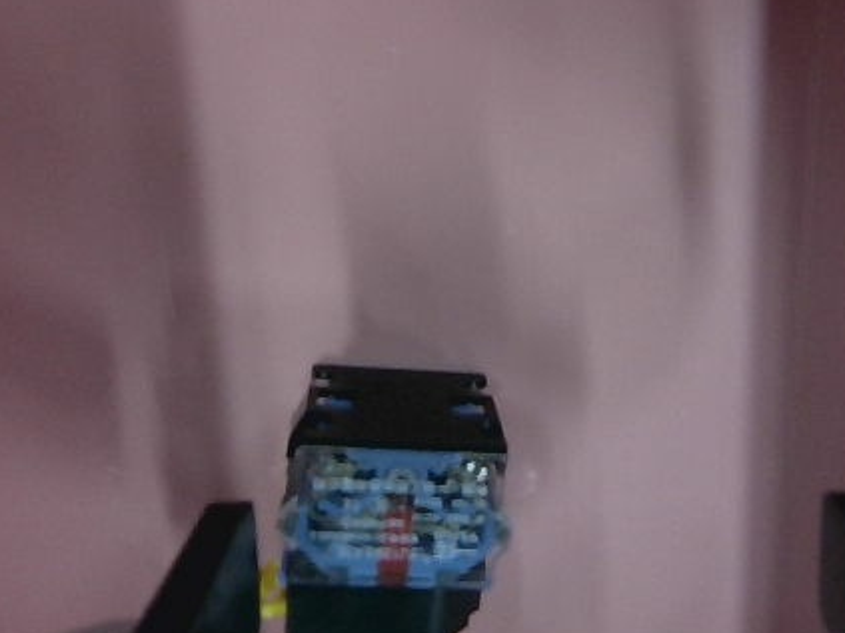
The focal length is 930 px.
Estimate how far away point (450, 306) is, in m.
0.166
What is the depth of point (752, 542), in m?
0.186
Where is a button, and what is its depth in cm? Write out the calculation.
Location: (400, 522)
Edge pixels: (282, 512), (502, 512)
Size in the image = 502 - 282 = 220 px
True size ~ 3.4 cm
Depth = focal length * true size / size in the image = 930 * 3.4 / 220 = 14.4 cm
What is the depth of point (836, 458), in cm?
18.3
